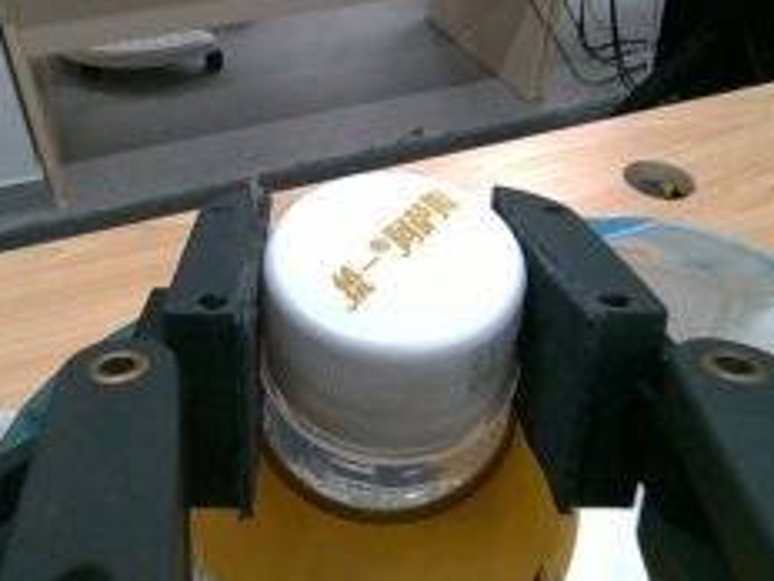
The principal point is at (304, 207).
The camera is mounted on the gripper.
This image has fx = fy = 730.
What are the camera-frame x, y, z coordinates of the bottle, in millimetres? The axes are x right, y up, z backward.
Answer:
13, -38, -88
